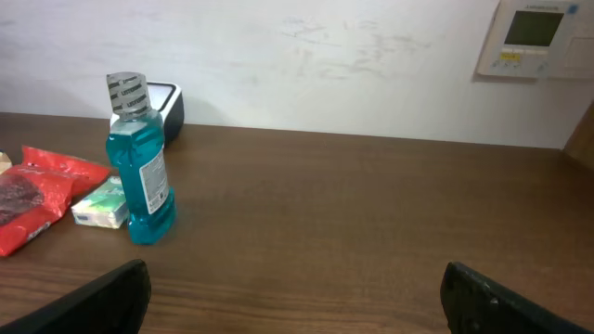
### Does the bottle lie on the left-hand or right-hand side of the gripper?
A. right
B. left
B

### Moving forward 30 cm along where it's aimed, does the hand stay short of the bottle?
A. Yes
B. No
B

